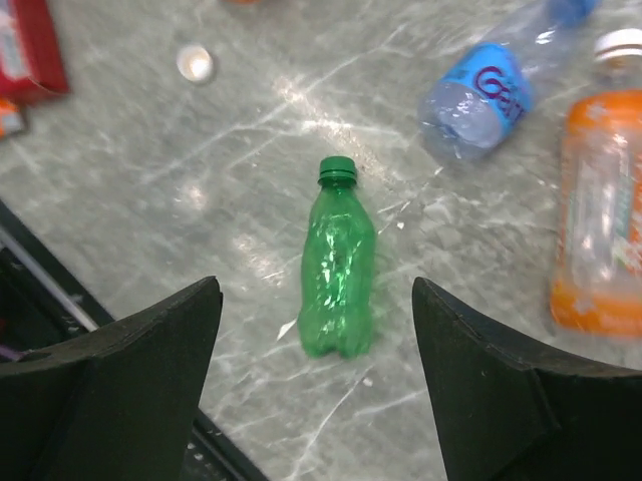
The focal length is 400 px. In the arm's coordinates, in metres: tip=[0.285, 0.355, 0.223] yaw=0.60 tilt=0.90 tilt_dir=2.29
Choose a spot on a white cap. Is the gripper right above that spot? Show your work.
White cap: at (620, 42)
Where the gripper would land: (354, 266)
Gap right in the image ≈ 0.190 m
Gap up in the image ≈ 0.159 m
Image right, in the arm's axes = (cos(yaw), sin(yaw)) = (cos(0.60), sin(0.60)) = (0.825, 0.565)
Image up, in the arm's axes = (-sin(yaw), cos(yaw)) = (-0.565, 0.825)
Move = gap right × image right + gap up × image up = 0.190 × (0.825, 0.565) + 0.159 × (-0.565, 0.825) = (0.067, 0.239) m
New position = tip + move = (0.285, 0.355) + (0.067, 0.239) = (0.352, 0.594) m
Distance to move = √(0.067² + 0.239²) = 0.248 m
Lined up (within 0.02 m)? 0.248 ≥ 0.02, so no
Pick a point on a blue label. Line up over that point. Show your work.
Blue label: at (489, 70)
Where the gripper would land: (354, 266)
Gap right in the image ≈ 0.095 m
Gap up in the image ≈ 0.133 m
Image right, in the arm's axes = (cos(yaw), sin(yaw)) = (cos(0.60), sin(0.60)) = (0.825, 0.565)
Image up, in the arm's axes = (-sin(yaw), cos(yaw)) = (-0.565, 0.825)
Move = gap right × image right + gap up × image up = 0.095 × (0.825, 0.565) + 0.133 × (-0.565, 0.825) = (0.003, 0.163) m
New position = tip + move = (0.285, 0.355) + (0.003, 0.163) = (0.288, 0.518) m
Distance to move = √(0.003² + 0.163²) = 0.163 m
Lined up before the move (within 0.02 m)? 0.163 ≥ 0.02, so no
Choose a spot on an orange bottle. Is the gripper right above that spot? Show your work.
Orange bottle: at (596, 296)
Where the gripper would land: (354, 266)
Gap right in the image ≈ 0.168 m
Gap up in the image ≈ -0.019 m
Image right, in the arm's axes = (cos(yaw), sin(yaw)) = (cos(0.60), sin(0.60)) = (0.825, 0.565)
Image up, in the arm's axes = (-sin(yaw), cos(yaw)) = (-0.565, 0.825)
Move = gap right × image right + gap up × image up = 0.168 × (0.825, 0.565) + (-0.019) × (-0.565, 0.825) = (0.149, 0.079) m
New position = tip + move = (0.285, 0.355) + (0.149, 0.079) = (0.434, 0.434) m
Distance to move = √(0.149² + 0.079²) = 0.169 m
Lined up (within 0.02 m)? 0.169 ≥ 0.02, so no
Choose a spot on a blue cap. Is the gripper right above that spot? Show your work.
Blue cap: at (563, 14)
Where the gripper would land: (354, 266)
Gap right in the image ≈ 0.161 m
Gap up in the image ≈ 0.194 m
Image right, in the arm's axes = (cos(yaw), sin(yaw)) = (cos(0.60), sin(0.60)) = (0.825, 0.565)
Image up, in the arm's axes = (-sin(yaw), cos(yaw)) = (-0.565, 0.825)
Move = gap right × image right + gap up × image up = 0.161 × (0.825, 0.565) + 0.194 × (-0.565, 0.825) = (0.023, 0.251) m
New position = tip + move = (0.285, 0.355) + (0.023, 0.251) = (0.308, 0.606) m
Distance to move = √(0.023² + 0.251²) = 0.252 m
Lined up (within 0.02 m)? 0.252 ≥ 0.02, so no
